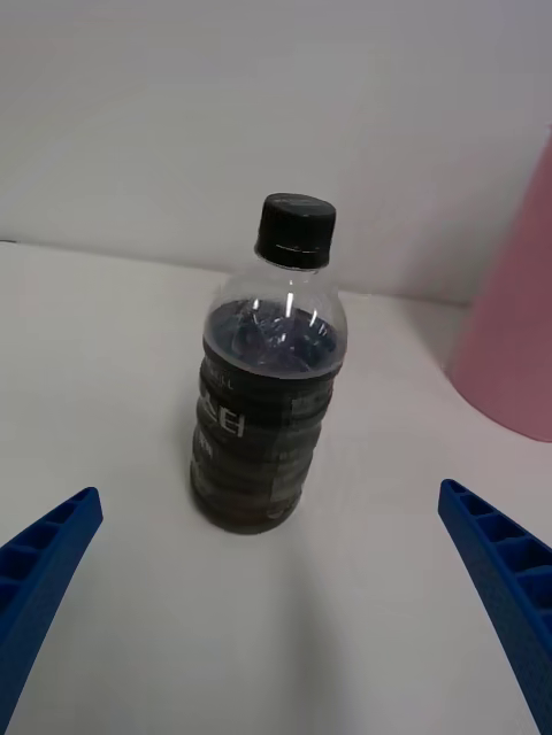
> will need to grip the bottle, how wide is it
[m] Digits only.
0.064
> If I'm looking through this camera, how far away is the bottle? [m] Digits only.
0.199
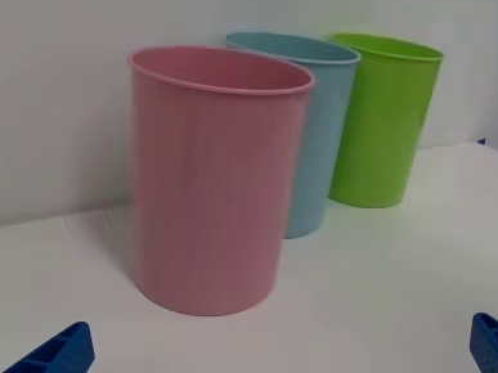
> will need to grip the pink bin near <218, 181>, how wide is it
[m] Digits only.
0.142
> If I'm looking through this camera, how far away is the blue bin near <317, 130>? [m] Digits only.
0.573
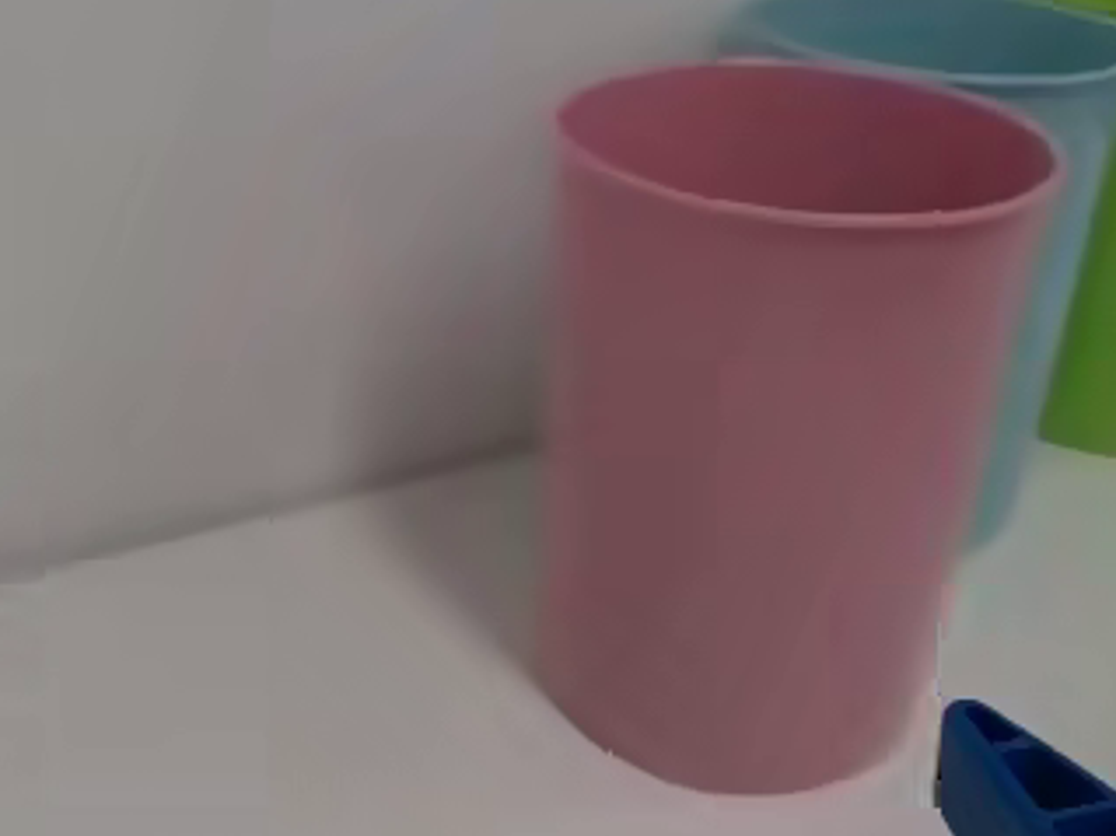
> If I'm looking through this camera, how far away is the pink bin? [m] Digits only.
0.416
